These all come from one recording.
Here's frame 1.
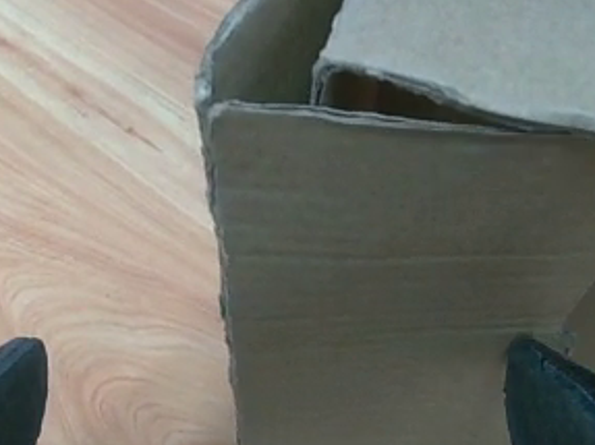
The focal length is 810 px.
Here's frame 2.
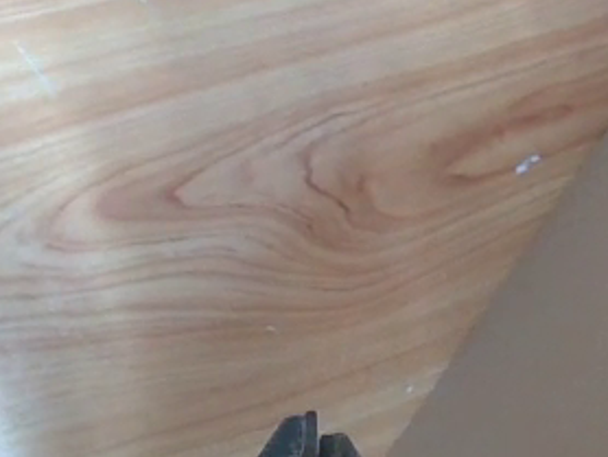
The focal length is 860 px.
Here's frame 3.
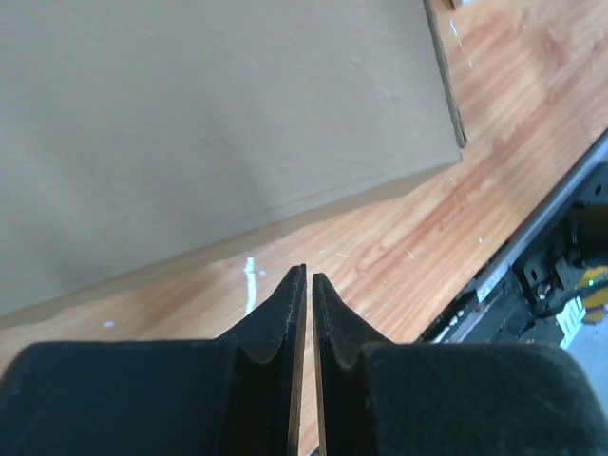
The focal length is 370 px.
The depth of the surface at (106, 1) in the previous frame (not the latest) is 24.3 centimetres.
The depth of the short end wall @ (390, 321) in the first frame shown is 13.6 centimetres.
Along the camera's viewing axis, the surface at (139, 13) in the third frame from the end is 40.2 centimetres out.
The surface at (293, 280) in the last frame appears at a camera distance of 12.9 centimetres.
